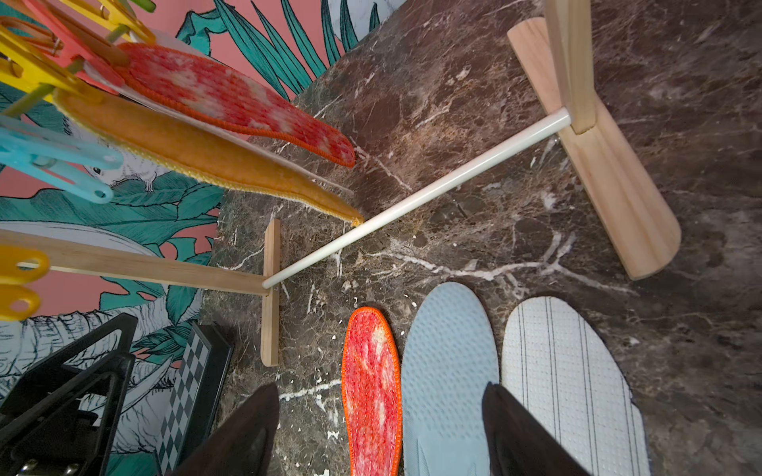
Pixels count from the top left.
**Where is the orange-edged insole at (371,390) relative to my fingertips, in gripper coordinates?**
0.3 inches to the left, 6.0 inches down, 4.5 inches forward.

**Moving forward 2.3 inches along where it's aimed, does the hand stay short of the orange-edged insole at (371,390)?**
Yep.

